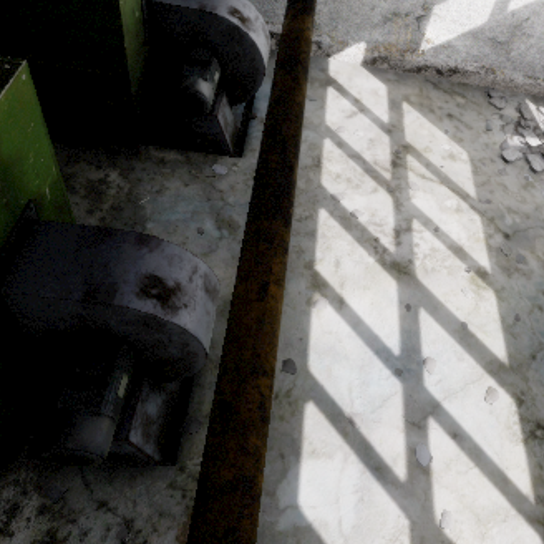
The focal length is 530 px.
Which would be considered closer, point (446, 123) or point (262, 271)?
point (262, 271)

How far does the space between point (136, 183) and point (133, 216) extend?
545 mm

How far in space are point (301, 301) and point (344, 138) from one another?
2.95 m

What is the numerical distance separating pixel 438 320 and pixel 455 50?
5119mm

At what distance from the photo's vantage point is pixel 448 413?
597cm

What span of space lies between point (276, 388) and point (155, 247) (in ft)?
7.38

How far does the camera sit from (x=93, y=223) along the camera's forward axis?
275 inches

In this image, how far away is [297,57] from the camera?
74.6 inches

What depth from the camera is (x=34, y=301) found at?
14.2 feet

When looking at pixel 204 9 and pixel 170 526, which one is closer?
pixel 170 526

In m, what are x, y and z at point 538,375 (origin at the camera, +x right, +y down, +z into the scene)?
(3.21, 1.24, 6.24)

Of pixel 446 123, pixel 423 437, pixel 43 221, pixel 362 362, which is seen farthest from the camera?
pixel 446 123

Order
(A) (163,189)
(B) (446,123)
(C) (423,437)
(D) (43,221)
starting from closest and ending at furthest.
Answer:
(D) (43,221), (C) (423,437), (A) (163,189), (B) (446,123)

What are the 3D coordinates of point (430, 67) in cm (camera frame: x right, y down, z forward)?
(289, -377, 897)

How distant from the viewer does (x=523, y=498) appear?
557 cm

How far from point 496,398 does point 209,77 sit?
5.20 metres

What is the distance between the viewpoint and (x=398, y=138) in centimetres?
819

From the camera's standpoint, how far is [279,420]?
5881 mm

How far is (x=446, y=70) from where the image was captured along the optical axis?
8.98 metres

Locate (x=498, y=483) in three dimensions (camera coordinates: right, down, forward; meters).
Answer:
(2.37, 2.15, 5.63)

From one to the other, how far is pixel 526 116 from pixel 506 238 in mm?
2944

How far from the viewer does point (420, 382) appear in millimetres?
6140

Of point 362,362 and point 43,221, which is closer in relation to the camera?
point 43,221
